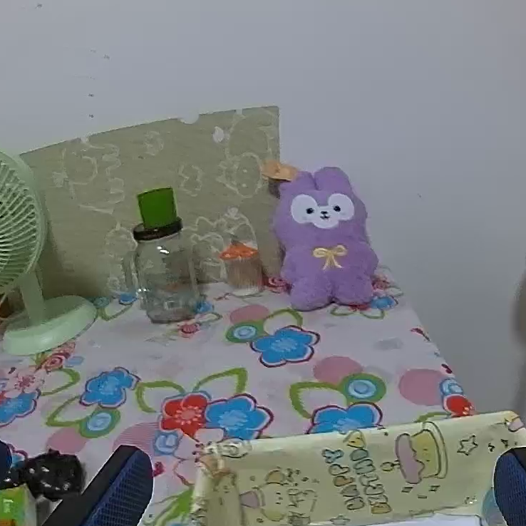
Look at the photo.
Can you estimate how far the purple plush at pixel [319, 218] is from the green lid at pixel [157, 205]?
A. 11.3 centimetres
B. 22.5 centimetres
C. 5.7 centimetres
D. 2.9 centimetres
B
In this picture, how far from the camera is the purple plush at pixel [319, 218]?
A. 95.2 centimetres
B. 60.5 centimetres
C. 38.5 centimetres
B
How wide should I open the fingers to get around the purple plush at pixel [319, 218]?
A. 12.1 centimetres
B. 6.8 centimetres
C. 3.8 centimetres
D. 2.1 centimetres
A
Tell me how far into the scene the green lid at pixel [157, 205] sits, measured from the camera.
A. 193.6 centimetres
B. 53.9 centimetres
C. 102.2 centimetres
B
